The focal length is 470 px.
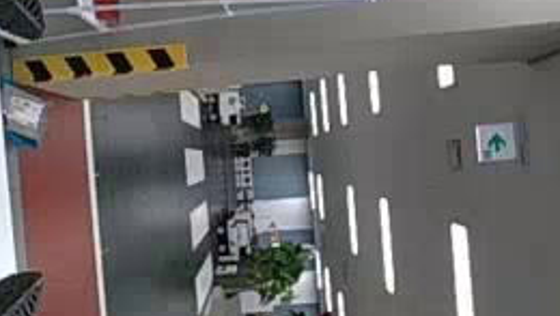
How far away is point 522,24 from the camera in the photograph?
2.037 meters

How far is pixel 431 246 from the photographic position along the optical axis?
188.56 inches

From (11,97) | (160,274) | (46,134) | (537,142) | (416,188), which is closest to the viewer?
(11,97)

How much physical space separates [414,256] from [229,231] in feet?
12.675

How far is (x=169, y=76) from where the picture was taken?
2.231 m

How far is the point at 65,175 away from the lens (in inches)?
100.97

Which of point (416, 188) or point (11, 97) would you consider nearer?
point (11, 97)

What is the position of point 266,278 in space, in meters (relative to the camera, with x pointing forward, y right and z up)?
(8.274, -0.271, -2.127)

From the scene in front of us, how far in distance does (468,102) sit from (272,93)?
5475 millimetres

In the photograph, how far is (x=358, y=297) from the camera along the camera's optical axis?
26.402ft

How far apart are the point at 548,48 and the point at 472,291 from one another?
7.122 feet

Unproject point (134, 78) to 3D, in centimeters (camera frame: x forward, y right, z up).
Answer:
(218.5, -70.3, 38.5)

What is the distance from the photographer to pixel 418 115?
4.839 metres

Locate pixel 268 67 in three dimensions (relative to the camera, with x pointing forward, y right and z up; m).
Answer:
(2.318, -0.065, 0.449)

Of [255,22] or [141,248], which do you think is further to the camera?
[141,248]

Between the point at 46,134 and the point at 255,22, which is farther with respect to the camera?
the point at 46,134

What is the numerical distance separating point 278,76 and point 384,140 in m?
3.868

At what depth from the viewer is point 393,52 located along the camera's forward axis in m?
2.313

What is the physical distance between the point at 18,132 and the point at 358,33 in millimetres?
1496

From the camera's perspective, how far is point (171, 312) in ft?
16.121

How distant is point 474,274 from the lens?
3.891m

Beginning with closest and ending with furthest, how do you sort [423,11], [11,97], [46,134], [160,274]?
[11,97] → [423,11] → [46,134] → [160,274]

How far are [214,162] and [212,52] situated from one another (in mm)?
6401
